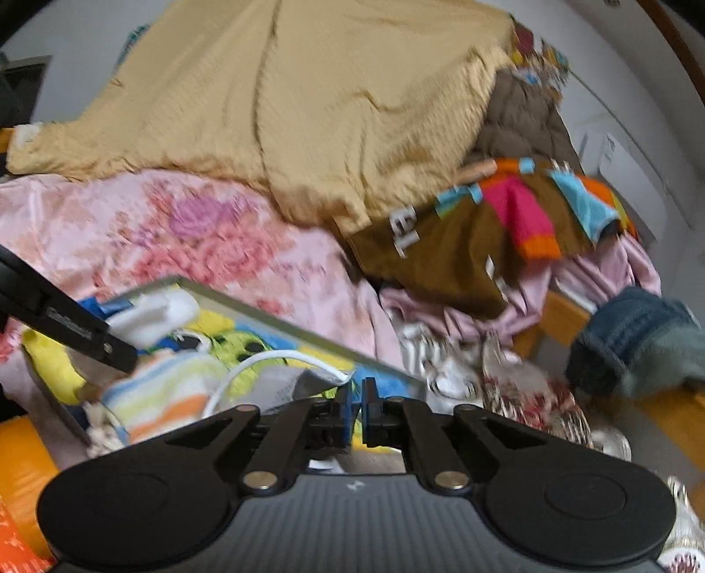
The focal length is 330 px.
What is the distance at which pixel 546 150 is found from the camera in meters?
0.662

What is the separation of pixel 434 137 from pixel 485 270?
1.204 ft

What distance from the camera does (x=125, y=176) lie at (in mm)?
531

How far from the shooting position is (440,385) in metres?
0.344

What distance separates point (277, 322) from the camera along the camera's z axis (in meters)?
0.379

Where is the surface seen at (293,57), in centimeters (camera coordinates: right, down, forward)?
(-18.6, -73.2, 74.2)

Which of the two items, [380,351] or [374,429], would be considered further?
[380,351]

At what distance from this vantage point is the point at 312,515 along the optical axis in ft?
0.153

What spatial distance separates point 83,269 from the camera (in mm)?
319

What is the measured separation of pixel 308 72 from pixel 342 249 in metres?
0.591

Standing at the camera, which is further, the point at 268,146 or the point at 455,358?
the point at 268,146

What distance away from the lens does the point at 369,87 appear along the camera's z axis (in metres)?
0.819

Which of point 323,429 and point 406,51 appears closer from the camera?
point 323,429

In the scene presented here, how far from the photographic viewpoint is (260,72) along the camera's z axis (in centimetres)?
72.3

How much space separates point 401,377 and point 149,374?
257 mm

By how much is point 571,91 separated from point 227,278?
5.395ft

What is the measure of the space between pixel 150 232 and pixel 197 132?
309 millimetres

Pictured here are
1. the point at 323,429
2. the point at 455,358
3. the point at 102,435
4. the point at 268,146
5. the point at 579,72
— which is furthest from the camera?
the point at 579,72

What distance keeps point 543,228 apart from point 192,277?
538mm

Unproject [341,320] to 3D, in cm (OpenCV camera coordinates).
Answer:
(-2.3, 2.0, 48.0)

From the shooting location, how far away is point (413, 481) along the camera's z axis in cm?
5.6

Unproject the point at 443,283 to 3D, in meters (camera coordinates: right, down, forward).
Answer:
(0.123, -0.033, 0.453)

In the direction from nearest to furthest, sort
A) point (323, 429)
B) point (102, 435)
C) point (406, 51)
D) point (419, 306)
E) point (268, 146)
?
point (323, 429) < point (102, 435) < point (419, 306) < point (268, 146) < point (406, 51)
